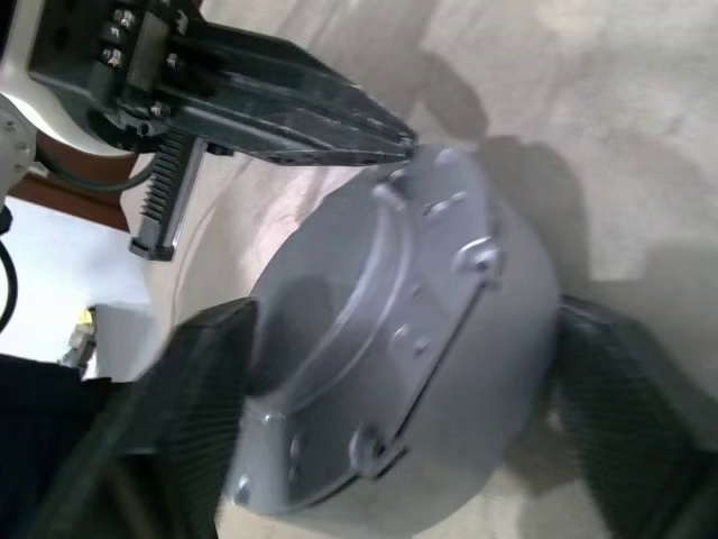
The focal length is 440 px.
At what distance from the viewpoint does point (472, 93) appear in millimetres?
145

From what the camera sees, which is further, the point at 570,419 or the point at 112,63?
the point at 112,63

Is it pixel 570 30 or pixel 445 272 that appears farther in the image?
pixel 570 30

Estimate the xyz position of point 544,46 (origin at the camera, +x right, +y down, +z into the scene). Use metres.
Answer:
(0.055, -0.063, 0.126)

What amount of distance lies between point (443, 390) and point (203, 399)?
0.122 ft

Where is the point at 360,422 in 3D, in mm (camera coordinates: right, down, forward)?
(1, 26, 74)

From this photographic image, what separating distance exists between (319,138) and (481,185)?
0.143ft

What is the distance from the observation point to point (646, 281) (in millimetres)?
91

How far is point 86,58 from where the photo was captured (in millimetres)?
109

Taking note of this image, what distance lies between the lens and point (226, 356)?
79 mm

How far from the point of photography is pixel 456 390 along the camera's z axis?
0.071 meters

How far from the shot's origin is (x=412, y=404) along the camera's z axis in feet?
0.224

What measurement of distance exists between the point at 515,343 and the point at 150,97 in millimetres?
108

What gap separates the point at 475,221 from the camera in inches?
3.14

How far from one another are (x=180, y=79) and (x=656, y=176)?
0.118m

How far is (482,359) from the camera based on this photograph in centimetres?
7.3

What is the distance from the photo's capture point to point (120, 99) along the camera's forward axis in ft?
0.371

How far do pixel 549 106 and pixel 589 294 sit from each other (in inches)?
2.16

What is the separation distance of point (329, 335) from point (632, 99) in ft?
0.289

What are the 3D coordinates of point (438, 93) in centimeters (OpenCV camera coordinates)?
(3.0, -6.2, 15.8)
